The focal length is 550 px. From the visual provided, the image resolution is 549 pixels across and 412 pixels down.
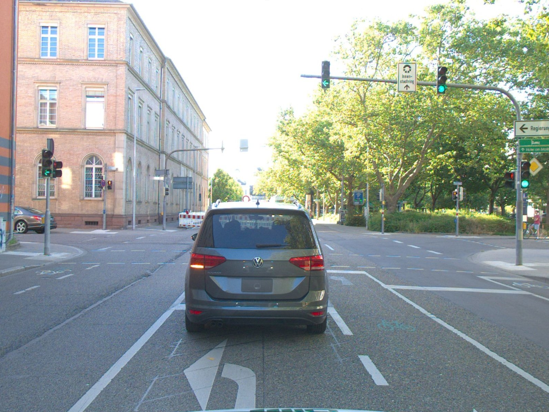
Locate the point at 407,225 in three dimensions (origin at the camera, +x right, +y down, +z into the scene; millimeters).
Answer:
(9843, 1395, 41176)

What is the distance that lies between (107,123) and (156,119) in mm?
11580

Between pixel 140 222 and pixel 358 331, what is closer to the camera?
pixel 358 331

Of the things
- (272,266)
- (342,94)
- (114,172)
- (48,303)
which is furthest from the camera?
(342,94)

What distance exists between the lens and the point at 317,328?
6469mm

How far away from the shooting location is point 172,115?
5154 centimetres

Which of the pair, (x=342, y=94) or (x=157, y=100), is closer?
(x=342, y=94)

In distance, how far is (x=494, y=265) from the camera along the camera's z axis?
1738 centimetres

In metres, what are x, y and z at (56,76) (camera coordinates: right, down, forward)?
(-13.86, -7.85, 34.89)

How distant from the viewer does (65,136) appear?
3487 centimetres

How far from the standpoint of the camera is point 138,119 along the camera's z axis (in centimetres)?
3884

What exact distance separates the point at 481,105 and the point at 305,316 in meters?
34.3

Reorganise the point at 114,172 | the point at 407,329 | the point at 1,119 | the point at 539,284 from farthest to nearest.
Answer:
1. the point at 114,172
2. the point at 1,119
3. the point at 539,284
4. the point at 407,329

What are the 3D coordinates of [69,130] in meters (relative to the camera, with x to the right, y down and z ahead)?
(-12.98, -4.52, 34.76)

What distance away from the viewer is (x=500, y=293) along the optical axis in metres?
11.1

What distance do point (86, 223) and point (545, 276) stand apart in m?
28.1

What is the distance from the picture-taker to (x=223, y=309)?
600 cm

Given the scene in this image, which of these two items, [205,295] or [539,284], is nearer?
[205,295]

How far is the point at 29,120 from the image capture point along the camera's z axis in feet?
114

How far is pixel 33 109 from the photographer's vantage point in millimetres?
34802

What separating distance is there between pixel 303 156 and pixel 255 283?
193 feet

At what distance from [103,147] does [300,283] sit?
31.2 m

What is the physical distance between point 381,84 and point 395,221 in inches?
400
